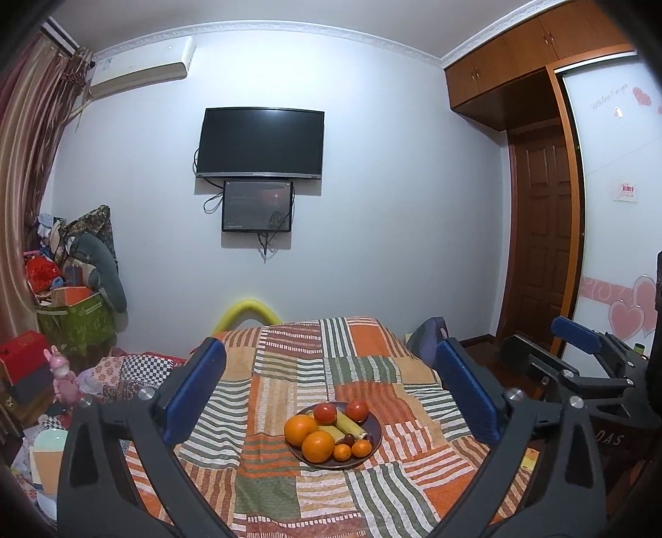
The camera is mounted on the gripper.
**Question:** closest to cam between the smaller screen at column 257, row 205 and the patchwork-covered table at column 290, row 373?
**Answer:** The patchwork-covered table

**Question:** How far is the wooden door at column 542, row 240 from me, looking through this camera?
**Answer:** Around 152.6 cm

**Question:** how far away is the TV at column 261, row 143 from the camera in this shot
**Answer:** Around 128.4 cm

